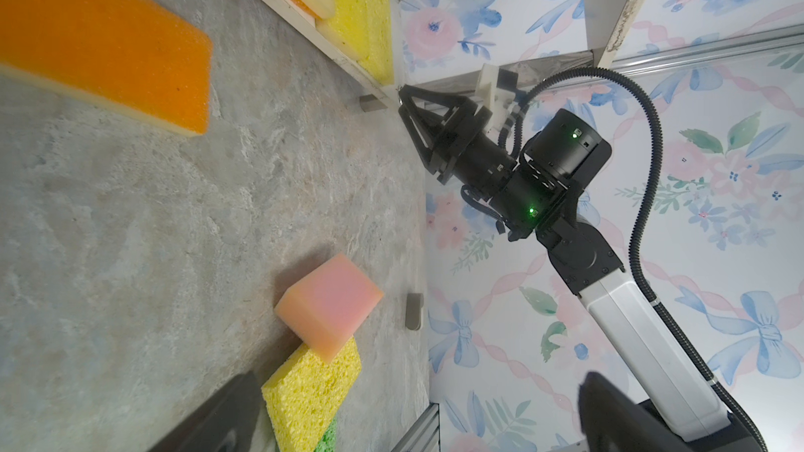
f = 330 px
tool tip to the pink sponge at (327, 304), distance please
(in centimetres) 25
does the tan-yellow sponge at (304, 391) fall within 10 cm of gripper tips
(yes/no) no
How distant is the coarse yellow sponge at (377, 63) from the gripper fingertips? (in centimetres) 37
